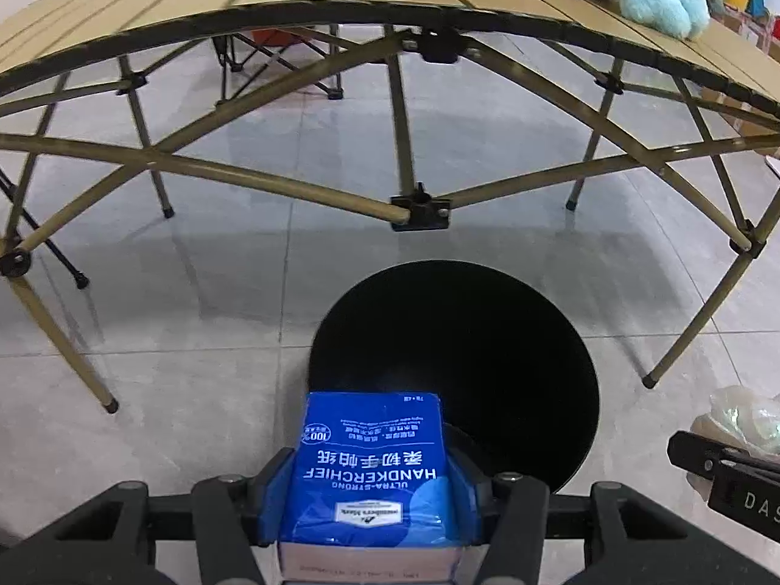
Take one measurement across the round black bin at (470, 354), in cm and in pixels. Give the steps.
Real span ≈ 21.5 cm
Edge pixels: (336, 301), (598, 421)
Apparent span = √((598 − 336)² + (421 − 301)²) = 288 px
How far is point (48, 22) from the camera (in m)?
0.234
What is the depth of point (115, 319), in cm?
66.2
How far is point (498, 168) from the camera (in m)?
0.915
